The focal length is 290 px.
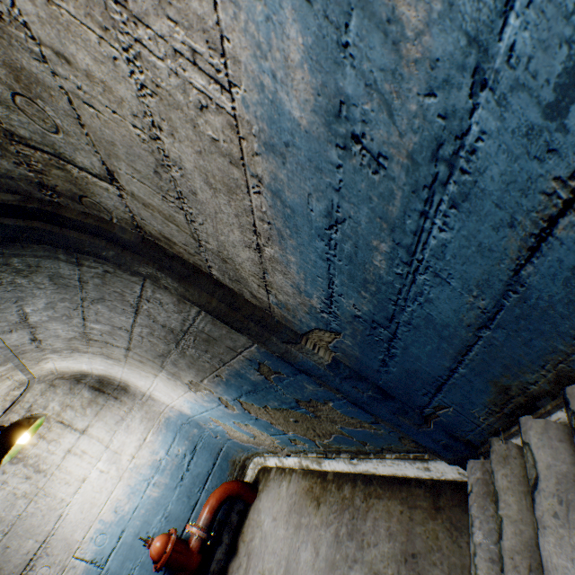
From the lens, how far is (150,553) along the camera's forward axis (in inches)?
123

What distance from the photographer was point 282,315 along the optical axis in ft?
4.38

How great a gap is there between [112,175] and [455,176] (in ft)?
3.58

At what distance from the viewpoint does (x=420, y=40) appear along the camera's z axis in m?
0.53

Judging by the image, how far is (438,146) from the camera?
638 millimetres

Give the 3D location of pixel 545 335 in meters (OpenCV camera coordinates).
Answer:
(0.81, 0.15, 0.91)

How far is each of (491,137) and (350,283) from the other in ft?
1.85

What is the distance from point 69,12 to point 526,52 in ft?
3.26

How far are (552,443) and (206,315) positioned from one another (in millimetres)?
1614

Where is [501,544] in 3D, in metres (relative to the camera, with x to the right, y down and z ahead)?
(0.90, 1.08, 1.21)

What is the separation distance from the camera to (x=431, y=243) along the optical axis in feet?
2.67

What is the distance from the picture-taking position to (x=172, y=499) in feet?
11.7

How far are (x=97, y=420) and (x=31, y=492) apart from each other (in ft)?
2.68

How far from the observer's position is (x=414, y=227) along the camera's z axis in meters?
0.80

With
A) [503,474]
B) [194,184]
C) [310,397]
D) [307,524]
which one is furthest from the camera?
[307,524]

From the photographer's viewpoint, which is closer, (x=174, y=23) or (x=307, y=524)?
(x=174, y=23)

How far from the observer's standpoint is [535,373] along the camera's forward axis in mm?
1039

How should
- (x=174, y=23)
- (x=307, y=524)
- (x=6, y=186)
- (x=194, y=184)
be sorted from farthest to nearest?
(x=307, y=524) → (x=6, y=186) → (x=194, y=184) → (x=174, y=23)

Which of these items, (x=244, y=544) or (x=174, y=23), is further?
(x=244, y=544)

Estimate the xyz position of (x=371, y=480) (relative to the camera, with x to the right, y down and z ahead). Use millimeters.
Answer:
(705, 1618, 2414)

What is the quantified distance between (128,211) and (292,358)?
985 mm

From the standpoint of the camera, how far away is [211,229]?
1.08 m

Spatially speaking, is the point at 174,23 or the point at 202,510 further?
the point at 202,510
